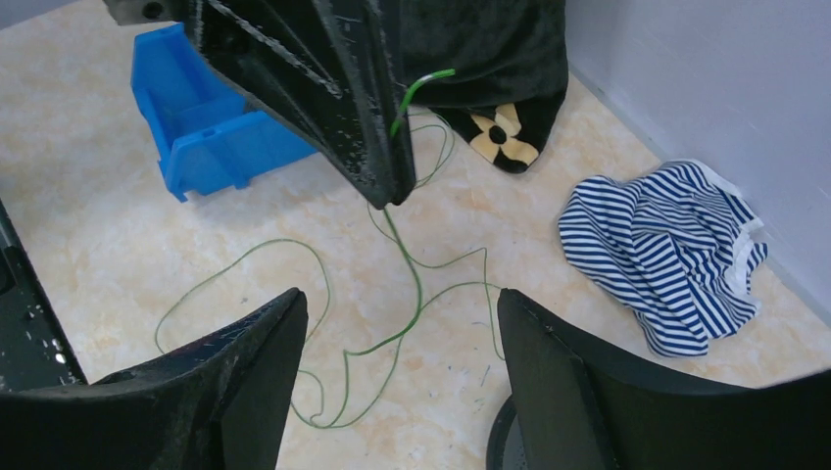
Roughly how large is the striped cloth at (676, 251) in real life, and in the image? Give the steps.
True size ≈ 21.5 cm
Opposite edges: (607, 177), (744, 323)
Size in pixels = √((744 − 607)² + (323 − 177)²) = 200 px
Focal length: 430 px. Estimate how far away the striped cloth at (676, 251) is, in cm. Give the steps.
Depth = focal length × true size / size in pixels = 430 × 21.5 / 200 = 46.2 cm
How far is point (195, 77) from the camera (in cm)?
50.2
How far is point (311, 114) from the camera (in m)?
0.141
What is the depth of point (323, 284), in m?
0.474
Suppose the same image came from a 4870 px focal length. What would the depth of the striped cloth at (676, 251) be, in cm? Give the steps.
Depth = focal length × true size / size in pixels = 4870 × 21.5 / 200 = 523.5 cm
